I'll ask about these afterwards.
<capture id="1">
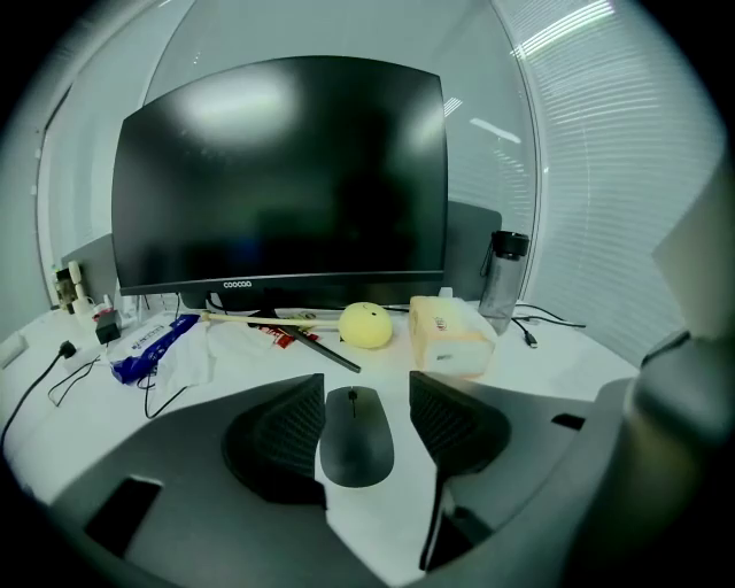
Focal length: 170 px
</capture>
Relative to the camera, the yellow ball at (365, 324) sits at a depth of 25 centimetres.
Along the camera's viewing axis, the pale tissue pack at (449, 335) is 19 centimetres out.
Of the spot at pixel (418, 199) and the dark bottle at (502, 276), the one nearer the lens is the spot at pixel (418, 199).
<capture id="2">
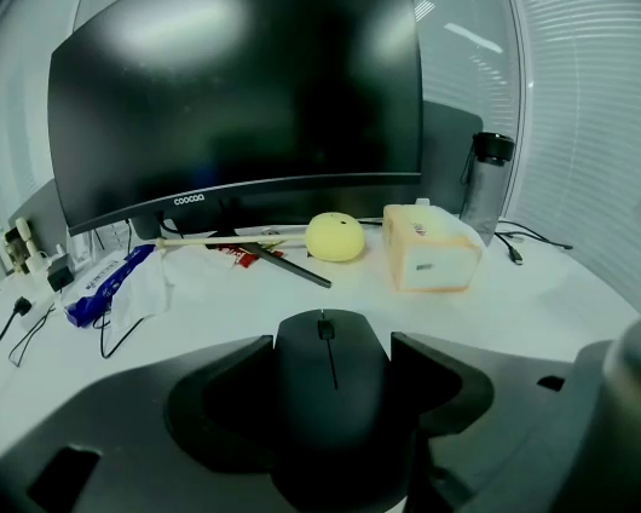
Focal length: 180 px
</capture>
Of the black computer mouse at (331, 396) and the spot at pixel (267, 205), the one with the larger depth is the spot at pixel (267, 205).
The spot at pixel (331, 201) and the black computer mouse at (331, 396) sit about 31 centimetres from each other.
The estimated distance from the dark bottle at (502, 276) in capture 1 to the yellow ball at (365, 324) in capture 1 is 26 centimetres.
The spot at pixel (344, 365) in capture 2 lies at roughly 9 centimetres from the camera.
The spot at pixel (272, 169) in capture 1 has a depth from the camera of 17 centimetres.
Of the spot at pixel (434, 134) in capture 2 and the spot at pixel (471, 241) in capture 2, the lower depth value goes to the spot at pixel (471, 241) in capture 2.
